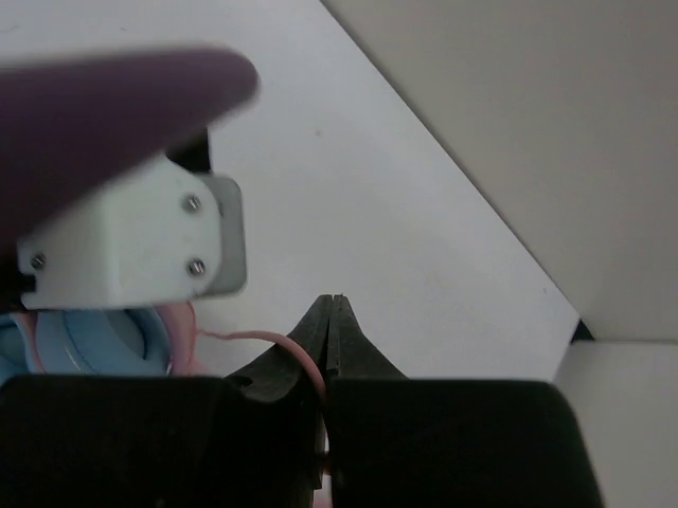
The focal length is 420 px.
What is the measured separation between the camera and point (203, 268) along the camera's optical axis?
12.9 cm

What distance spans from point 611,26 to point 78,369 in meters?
0.504

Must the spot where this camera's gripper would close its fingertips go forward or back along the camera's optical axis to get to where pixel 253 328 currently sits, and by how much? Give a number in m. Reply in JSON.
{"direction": "forward", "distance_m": 0.304}

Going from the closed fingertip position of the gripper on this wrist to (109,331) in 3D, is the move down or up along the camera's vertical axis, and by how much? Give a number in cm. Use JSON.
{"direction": "down", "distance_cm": 2.7}

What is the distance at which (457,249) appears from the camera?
1.978ft

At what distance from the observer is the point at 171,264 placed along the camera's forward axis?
12.5 centimetres

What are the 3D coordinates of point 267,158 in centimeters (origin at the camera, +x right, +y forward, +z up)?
(-9.5, 48.9, 10.9)

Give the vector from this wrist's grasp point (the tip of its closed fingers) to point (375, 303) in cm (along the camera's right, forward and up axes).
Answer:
(4.0, 37.9, -4.7)

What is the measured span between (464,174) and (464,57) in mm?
182

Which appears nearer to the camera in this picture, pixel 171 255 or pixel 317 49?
pixel 171 255

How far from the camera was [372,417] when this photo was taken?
0.105 feet

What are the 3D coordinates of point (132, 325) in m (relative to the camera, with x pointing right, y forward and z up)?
(-0.135, 0.259, -0.047)

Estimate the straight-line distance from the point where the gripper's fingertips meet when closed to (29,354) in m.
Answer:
0.189

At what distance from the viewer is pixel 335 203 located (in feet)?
1.712

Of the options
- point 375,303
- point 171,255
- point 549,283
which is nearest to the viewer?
point 171,255

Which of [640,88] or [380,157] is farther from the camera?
[380,157]

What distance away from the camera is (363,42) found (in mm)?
572

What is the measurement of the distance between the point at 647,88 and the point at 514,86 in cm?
13.2

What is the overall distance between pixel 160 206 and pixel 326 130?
0.432 meters

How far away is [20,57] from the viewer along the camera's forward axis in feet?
1.288

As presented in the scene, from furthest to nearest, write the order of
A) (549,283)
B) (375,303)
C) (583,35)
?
(549,283) > (375,303) > (583,35)

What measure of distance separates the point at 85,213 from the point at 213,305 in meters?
0.330

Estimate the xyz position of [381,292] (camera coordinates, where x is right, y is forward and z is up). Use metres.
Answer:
(0.043, 0.534, -0.053)

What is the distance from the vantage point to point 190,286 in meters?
0.128

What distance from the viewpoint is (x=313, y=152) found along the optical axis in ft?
1.698

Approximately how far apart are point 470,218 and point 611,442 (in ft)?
1.205
